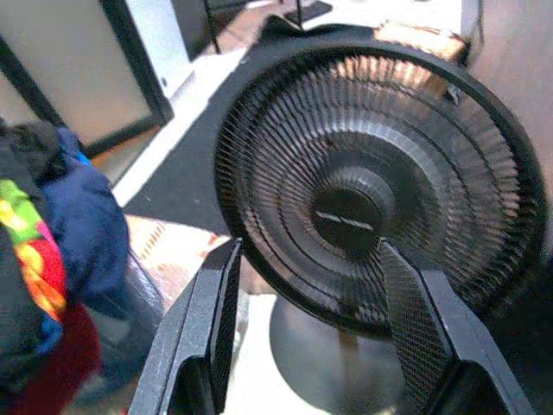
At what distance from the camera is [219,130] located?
38.3 cm

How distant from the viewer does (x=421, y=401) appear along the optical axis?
8.2 cm

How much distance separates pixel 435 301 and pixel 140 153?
119.6cm

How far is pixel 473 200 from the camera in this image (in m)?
0.296

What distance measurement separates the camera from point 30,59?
2.985 feet

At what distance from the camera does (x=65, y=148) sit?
0.398 meters

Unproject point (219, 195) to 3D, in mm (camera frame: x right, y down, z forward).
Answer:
(-72, -13, 437)

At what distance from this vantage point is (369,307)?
1.388 ft

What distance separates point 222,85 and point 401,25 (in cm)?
65.4

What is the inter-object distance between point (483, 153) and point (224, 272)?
0.852 ft

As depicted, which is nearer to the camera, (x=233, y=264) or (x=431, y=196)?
(x=233, y=264)

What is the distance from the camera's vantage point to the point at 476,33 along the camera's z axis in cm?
91.0

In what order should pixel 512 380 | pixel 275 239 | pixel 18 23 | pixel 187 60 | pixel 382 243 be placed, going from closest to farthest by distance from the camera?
pixel 512 380
pixel 382 243
pixel 275 239
pixel 18 23
pixel 187 60

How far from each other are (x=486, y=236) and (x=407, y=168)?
92 millimetres

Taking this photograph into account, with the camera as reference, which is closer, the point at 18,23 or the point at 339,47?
the point at 339,47

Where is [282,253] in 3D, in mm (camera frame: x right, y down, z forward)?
(7, 60, 446)

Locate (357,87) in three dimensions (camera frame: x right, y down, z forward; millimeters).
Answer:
(69, -101, 297)

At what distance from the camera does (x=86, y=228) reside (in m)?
0.339

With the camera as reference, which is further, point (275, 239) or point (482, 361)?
point (275, 239)

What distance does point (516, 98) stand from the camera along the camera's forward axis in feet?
1.644

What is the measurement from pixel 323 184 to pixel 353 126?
68mm

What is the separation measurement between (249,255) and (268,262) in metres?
0.027

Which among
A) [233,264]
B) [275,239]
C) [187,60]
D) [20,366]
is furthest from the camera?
[187,60]
